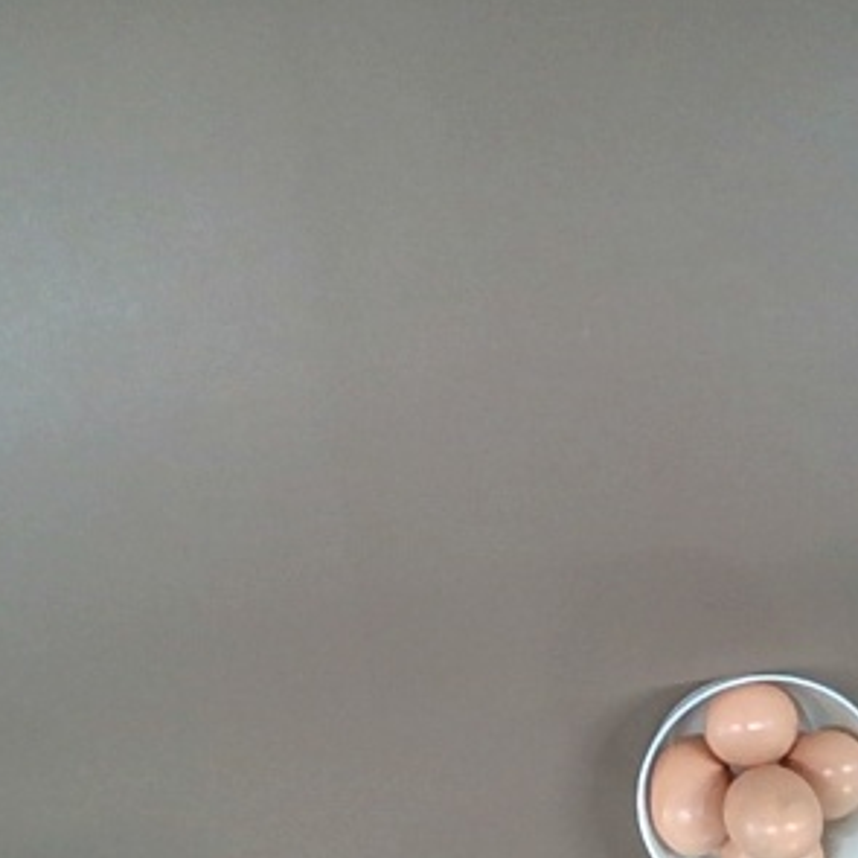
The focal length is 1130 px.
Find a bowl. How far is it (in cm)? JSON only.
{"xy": [853, 836], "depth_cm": 53.1}
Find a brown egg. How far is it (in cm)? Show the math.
Position in the image: (684, 778)
Opposite edges: (687, 740), (687, 853)
Size in the image = 853 − 740 = 113 px
Actual size ≈ 5.3 cm
Distance from the camera = focal length × actual size / size in the image = 1130 × 5.3 / 113 = 53.0 cm
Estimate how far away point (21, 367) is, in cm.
53.8
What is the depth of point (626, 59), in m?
0.512
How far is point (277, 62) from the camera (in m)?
0.513
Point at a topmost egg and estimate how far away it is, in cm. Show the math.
Position in the image: (751, 725)
Opposite edges: (705, 725), (798, 725)
Size in the image = 798 − 705 = 93 px
Actual size ≈ 4.3 cm
Distance from the camera = focal length × actual size / size in the image = 1130 × 4.3 / 93 = 52.2 cm
